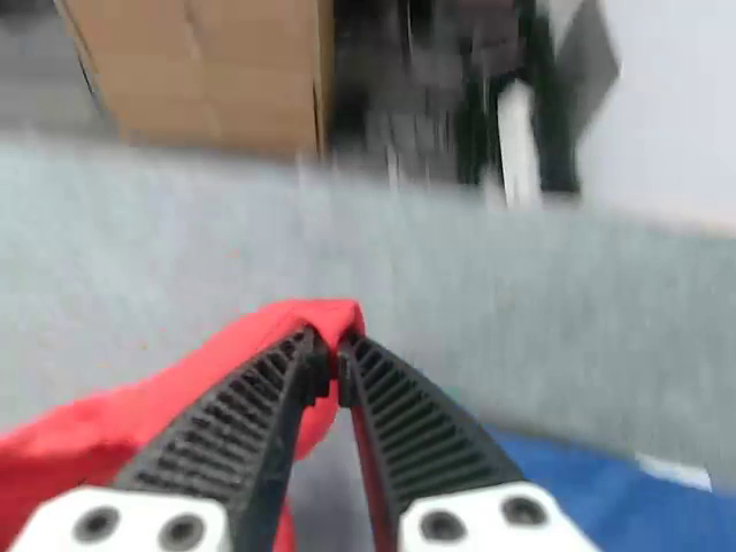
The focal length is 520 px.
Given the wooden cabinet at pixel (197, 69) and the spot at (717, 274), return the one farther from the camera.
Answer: The wooden cabinet at pixel (197, 69) is more distant.
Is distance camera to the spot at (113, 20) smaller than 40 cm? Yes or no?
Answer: No.
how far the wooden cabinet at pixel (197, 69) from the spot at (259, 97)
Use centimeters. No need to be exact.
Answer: It comes to 14 cm.
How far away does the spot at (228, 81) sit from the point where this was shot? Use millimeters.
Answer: Approximately 1147 mm.
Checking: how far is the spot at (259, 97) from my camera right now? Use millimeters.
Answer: 1182 mm from the camera.
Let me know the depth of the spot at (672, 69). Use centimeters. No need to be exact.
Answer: Depth: 78 cm.
